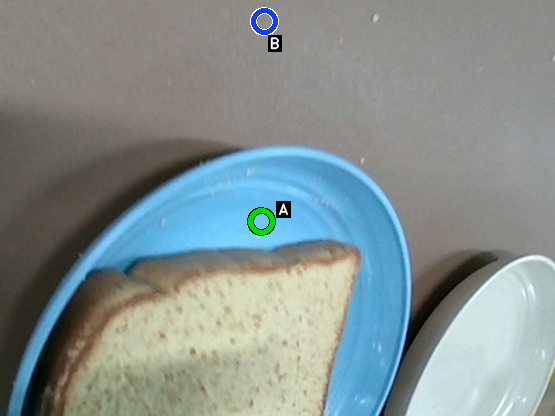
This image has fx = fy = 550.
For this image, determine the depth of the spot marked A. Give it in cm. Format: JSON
{"answer_cm": 23.2}
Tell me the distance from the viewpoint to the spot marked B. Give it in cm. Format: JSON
{"answer_cm": 21.9}
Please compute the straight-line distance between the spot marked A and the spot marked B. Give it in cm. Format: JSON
{"answer_cm": 7.9}
